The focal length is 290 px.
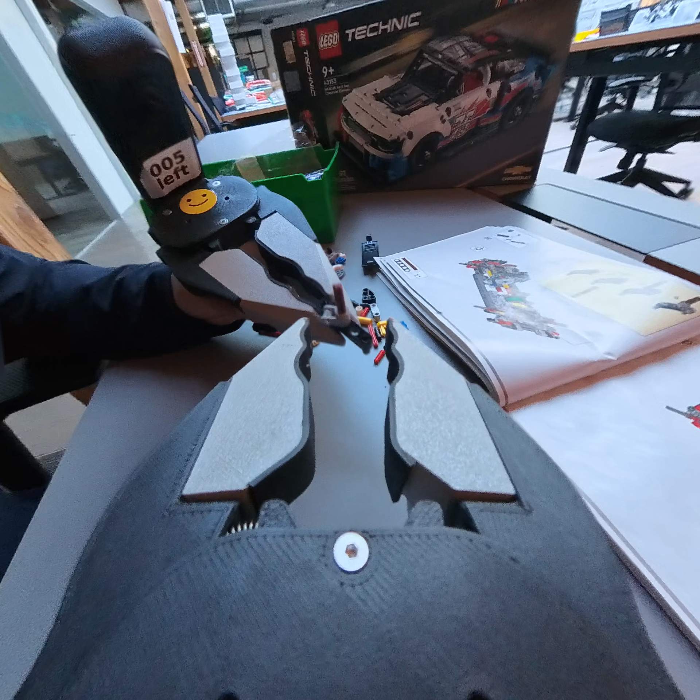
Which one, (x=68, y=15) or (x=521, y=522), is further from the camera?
(x=68, y=15)

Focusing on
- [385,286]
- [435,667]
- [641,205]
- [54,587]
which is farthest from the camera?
[641,205]

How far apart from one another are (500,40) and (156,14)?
492.1cm

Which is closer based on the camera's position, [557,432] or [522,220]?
[557,432]

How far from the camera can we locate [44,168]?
11.113ft

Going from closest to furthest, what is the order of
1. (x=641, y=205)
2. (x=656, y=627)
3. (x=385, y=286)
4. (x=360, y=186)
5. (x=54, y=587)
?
(x=656, y=627) < (x=54, y=587) < (x=385, y=286) < (x=641, y=205) < (x=360, y=186)

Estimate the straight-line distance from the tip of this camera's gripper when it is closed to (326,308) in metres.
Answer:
0.018

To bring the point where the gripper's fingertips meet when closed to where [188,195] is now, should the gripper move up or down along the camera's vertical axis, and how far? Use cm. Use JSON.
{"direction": "up", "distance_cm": 9.4}

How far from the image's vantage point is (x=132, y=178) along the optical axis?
7.26 inches

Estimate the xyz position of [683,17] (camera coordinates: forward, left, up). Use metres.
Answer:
(2.585, -2.938, 2.928)

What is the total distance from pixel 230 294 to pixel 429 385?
0.130 meters

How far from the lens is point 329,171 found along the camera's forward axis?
40.9 centimetres

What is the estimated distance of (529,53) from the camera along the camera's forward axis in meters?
0.427

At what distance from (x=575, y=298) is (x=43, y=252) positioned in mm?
1083

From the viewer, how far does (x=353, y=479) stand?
0.191 meters

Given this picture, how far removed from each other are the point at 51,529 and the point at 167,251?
20.0 cm

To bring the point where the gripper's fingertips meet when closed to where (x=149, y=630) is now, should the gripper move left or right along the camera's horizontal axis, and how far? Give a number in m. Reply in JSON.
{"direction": "left", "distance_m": 0.028}

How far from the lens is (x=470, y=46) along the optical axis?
0.440 meters

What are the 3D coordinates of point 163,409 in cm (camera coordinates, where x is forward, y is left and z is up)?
(26.0, 16.5, -5.3)

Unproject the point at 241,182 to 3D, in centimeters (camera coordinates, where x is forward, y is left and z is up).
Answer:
(21.1, 7.8, 12.0)

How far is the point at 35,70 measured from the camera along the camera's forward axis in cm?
303.5

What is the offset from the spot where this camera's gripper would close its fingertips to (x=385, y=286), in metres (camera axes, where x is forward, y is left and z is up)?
(0.201, -0.043, 0.063)

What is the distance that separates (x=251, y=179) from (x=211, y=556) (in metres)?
0.646

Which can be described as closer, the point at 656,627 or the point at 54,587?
the point at 656,627

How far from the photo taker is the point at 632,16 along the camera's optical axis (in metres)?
2.961

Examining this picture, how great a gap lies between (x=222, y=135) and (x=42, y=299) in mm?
1270

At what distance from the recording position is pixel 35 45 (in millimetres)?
3146
